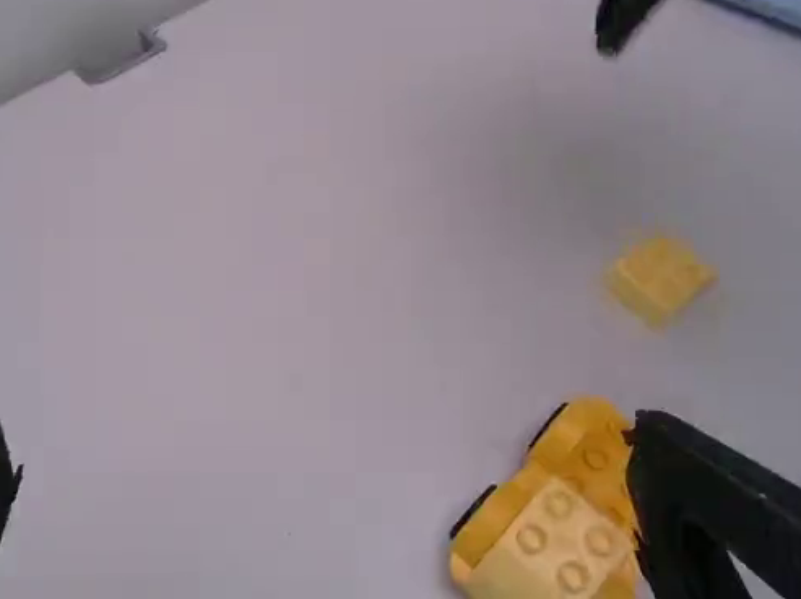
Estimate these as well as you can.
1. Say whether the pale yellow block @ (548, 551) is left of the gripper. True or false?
False.
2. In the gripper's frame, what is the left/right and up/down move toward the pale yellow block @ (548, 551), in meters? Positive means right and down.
(0.078, 0.123)
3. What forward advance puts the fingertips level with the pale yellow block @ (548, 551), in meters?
0.072
